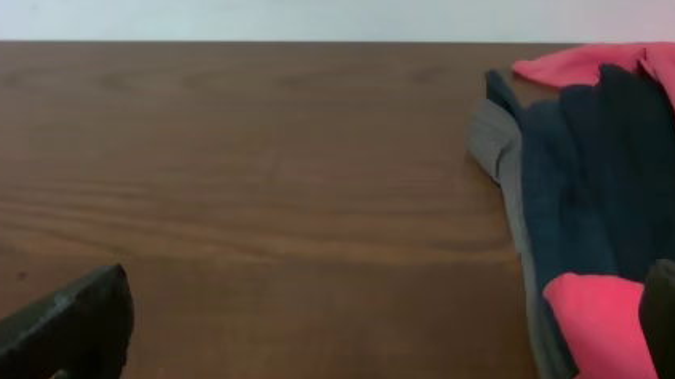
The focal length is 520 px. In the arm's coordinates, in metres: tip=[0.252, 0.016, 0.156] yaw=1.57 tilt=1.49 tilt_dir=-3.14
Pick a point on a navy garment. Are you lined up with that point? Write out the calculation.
Navy garment: pixel (611, 176)
Spot straight below the gripper: below the image
Offset right in the image ≈ 0.152 m
Offset up in the image ≈ 0.227 m
Image right, in the arm's axes = (cos(yaw), sin(yaw)) = (cos(1.57), sin(1.57)) = (0.001, 1.000)
Image up, in the arm's axes = (-sin(yaw), cos(yaw)) = (-1.000, 0.001)
Move = offset right × image right + offset up × image up = 0.152 × (0.001, 1.000) + 0.227 × (-1.000, 0.001) = (-0.227, 0.152) m
New position = tip + move = (0.252, 0.016) + (-0.227, 0.152) = (0.025, 0.168) m
Distance to move = √((-0.227)² + 0.152²) = 0.273 m
Lined up (within 0.02 m)? 0.273 ≥ 0.02, so no
